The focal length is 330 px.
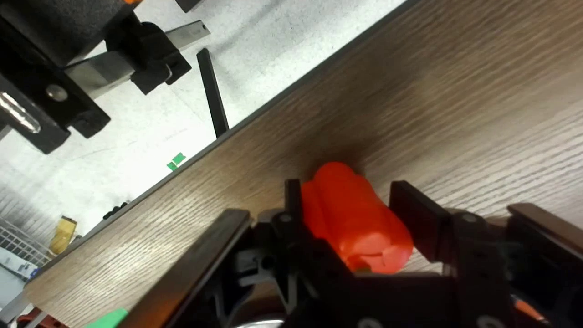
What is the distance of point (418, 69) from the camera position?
0.16 m

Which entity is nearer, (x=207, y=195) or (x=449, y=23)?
(x=449, y=23)

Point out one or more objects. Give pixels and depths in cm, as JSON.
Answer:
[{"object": "table", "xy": [456, 114], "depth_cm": 16.6}]

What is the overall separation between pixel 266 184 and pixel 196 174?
4.1 cm

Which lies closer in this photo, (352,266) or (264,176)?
(352,266)

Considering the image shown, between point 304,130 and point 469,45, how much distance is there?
0.09m

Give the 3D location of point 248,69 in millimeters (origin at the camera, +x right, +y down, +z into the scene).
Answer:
(-119, -262, 920)

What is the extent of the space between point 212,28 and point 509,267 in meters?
0.89

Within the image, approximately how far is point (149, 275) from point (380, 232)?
0.616 feet

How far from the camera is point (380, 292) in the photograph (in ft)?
0.28

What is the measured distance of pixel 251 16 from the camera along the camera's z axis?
84.7 cm

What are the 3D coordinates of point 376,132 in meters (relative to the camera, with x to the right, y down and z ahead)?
(0.044, -0.017, 0.175)

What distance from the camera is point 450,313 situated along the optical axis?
0.08 meters

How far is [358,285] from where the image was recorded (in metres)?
0.08

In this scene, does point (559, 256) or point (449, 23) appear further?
point (449, 23)

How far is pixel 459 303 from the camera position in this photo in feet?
0.26

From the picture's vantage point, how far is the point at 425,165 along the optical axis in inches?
7.20

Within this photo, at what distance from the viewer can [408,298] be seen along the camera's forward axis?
0.287 feet
